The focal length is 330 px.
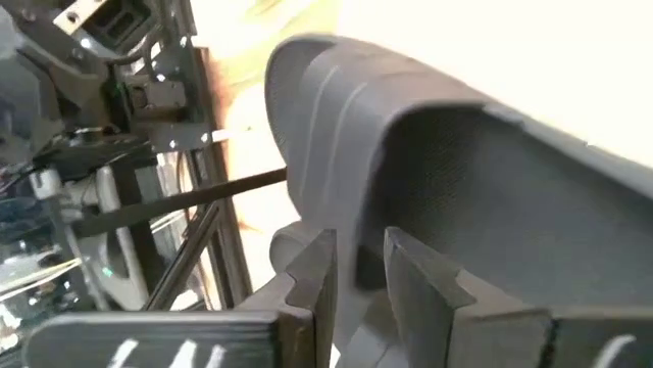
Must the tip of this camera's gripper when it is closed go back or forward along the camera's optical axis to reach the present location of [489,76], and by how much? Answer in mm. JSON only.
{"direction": "forward", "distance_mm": 68}

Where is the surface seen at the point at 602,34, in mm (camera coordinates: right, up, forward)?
(117, 65, 142)

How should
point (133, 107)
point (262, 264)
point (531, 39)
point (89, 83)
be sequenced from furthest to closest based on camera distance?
1. point (262, 264)
2. point (133, 107)
3. point (89, 83)
4. point (531, 39)

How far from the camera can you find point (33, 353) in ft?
0.11

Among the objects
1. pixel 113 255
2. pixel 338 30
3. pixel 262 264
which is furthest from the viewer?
pixel 113 255

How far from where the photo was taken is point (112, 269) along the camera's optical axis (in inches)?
27.81

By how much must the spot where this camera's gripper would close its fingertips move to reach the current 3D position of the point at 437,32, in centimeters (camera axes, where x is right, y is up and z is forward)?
(5.0, 10.6, 8.1)

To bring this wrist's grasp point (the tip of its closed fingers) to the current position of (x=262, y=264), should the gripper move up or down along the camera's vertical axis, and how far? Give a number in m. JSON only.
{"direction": "down", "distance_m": 0.081}

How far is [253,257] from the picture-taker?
42.2 cm

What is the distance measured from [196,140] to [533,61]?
0.36 meters

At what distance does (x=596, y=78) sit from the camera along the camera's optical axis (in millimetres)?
147

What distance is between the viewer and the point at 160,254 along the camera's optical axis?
743 millimetres

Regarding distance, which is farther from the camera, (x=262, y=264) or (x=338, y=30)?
(x=262, y=264)

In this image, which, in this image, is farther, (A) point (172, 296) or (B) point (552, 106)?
(A) point (172, 296)

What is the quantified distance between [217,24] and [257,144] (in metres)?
0.14

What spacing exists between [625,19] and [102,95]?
1.336ft

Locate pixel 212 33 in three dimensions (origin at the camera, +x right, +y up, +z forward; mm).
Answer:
(-133, 167, 364)

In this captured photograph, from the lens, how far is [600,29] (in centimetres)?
14.2

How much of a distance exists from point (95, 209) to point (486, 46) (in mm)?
883

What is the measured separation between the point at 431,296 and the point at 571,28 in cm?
15.2

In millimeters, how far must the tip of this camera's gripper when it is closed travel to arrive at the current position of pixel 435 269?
37

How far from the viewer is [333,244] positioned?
90 mm

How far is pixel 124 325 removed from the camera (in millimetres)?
34

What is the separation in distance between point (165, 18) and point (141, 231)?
1.617 feet

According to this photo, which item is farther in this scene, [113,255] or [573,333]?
[113,255]

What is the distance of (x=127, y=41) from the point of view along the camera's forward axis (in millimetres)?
246

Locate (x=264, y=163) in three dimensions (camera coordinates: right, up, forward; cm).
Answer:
(-7.3, 2.3, 35.4)
